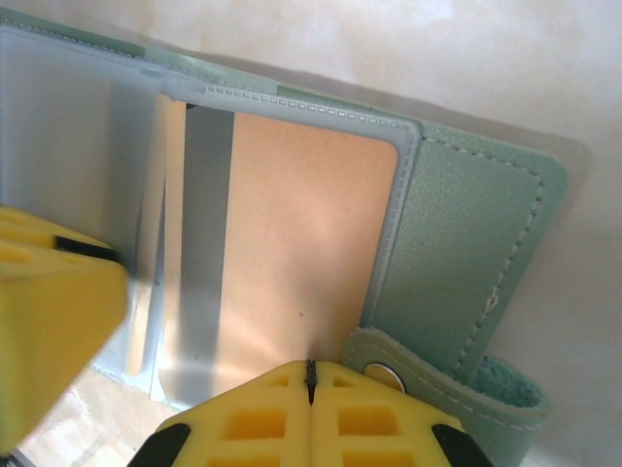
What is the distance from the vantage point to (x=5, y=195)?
12.7cm

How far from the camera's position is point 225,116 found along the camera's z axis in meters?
0.090

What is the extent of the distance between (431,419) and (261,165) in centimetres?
6.3

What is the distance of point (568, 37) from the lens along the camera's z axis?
0.064m

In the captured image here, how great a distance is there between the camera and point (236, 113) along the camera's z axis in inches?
3.51

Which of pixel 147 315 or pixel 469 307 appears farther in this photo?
pixel 147 315

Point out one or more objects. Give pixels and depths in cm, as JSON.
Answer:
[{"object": "tan-gold card", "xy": [302, 244], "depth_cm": 9.0}]

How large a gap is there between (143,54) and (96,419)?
0.134 meters

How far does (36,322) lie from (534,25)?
10.4 cm

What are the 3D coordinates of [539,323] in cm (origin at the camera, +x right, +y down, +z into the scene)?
(4.5, 1.7, 7.4)

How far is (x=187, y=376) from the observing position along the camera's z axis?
0.117m

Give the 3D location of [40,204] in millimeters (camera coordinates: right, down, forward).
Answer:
(-87, -11, 121)

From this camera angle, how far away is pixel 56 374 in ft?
0.251

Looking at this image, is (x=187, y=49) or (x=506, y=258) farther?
(x=187, y=49)

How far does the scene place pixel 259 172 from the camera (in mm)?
90

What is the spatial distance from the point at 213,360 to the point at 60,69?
0.301ft

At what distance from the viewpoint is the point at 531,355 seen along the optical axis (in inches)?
2.99

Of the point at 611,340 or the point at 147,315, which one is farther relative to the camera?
the point at 147,315
